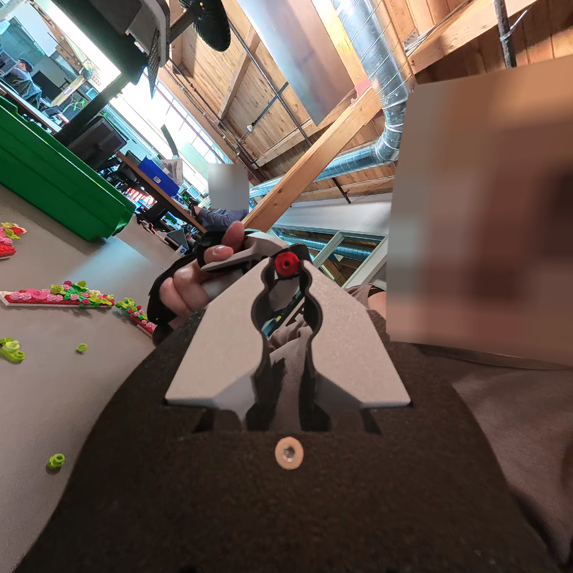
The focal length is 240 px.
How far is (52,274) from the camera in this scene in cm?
29.9

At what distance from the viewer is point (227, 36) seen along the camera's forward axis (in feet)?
4.474

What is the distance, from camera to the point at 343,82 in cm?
211.5

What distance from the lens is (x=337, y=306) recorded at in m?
0.097

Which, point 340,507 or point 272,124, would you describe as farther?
point 272,124

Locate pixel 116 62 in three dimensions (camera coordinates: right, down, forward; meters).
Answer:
(-0.404, -0.532, 0.570)

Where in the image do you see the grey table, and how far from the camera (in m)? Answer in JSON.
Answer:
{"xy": [47, 387], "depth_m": 0.177}

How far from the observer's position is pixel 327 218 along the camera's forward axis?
425.4 cm

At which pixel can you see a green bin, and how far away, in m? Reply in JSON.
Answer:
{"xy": [62, 186], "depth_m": 0.431}

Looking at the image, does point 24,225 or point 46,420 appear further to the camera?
point 24,225

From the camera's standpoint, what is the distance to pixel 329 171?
9.974ft

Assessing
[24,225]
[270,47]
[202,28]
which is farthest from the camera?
[270,47]

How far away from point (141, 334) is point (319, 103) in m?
2.502

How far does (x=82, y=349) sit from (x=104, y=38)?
73.7 centimetres

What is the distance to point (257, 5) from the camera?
5.718ft

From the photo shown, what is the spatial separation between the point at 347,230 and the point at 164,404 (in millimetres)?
3595

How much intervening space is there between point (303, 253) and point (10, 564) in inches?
11.64

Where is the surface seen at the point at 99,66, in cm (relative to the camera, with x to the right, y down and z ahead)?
(-375.0, -440.1, 481.4)

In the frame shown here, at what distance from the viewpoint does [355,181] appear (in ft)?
13.714
